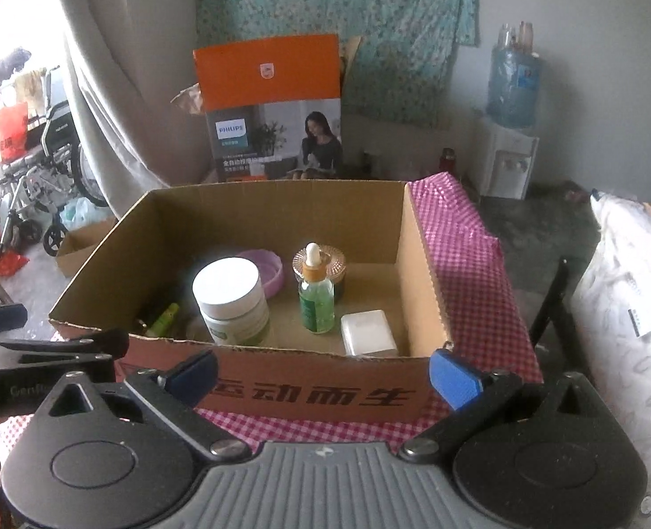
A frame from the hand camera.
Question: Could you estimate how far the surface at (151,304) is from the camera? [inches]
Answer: 12.6 inches

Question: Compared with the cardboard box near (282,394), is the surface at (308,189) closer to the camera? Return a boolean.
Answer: false

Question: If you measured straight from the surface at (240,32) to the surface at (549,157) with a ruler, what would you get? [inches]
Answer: 63.9 inches

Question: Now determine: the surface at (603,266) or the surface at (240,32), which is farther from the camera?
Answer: the surface at (240,32)

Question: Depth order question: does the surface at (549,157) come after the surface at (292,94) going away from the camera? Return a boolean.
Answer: true

